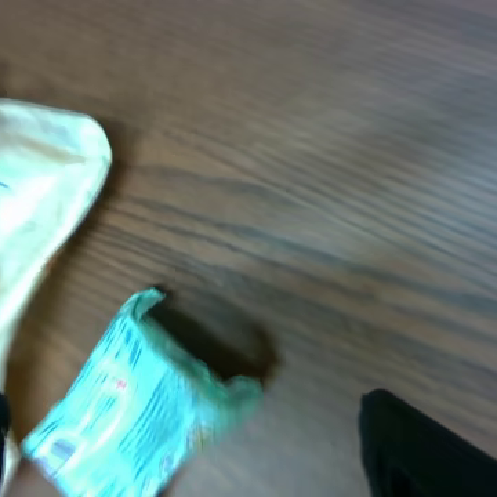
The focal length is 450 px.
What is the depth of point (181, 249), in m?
0.214
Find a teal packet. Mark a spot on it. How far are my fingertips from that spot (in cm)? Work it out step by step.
Where the fingertips would meet: pixel (192, 411), depth ≈ 9.5 cm
Teal packet: pixel (147, 407), depth ≈ 19.3 cm
Forward = object depth - fingertip depth = 19.3 - 9.5 = 9.8 cm
Right of the fingertips ≈ -2.0 cm
Down from the fingertips ≈ 3.5 cm
Straight-line distance = √(forward² + right² + down²) = √(9.8² + (-2.0)² + 3.5²) = 10.6 cm
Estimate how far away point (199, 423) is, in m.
0.177
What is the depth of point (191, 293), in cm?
21.3
